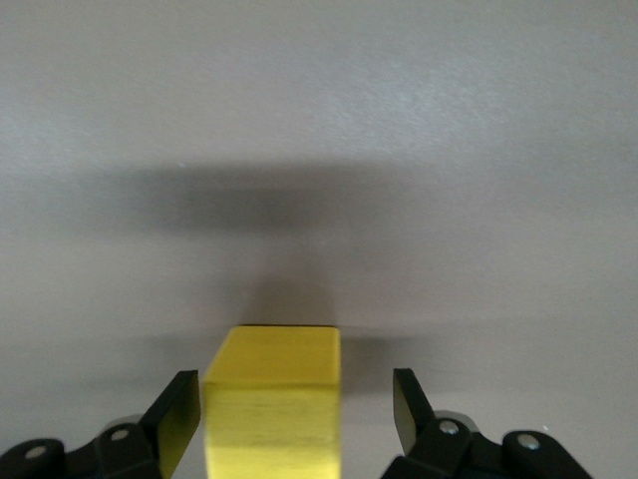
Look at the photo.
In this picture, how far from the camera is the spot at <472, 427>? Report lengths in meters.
0.181 meters
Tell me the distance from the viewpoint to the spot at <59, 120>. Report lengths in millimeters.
164 millimeters
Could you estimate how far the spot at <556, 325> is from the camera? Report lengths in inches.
6.9 inches
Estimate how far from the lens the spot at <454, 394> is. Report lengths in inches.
7.3 inches
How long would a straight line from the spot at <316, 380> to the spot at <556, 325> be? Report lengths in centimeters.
11.7 centimeters
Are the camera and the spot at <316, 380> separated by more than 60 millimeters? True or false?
true
